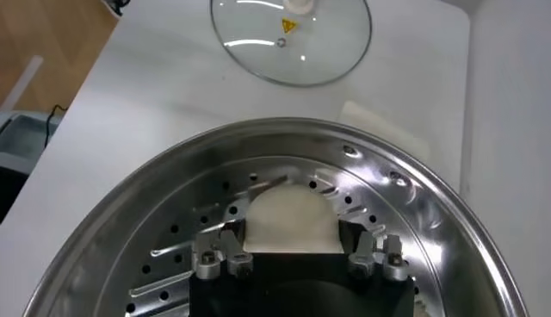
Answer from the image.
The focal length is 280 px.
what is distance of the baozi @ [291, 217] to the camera Approximately 9.1 inches
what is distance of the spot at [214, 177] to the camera Approximately 9.4 inches
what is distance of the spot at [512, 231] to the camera Approximately 13.6 inches
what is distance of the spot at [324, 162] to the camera Approximately 9.7 inches
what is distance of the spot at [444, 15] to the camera Approximately 21.3 inches
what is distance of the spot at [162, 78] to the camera Approximately 16.7 inches
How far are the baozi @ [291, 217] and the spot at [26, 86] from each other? Approximately 56.7 inches
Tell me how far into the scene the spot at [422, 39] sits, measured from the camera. Approximately 20.4 inches
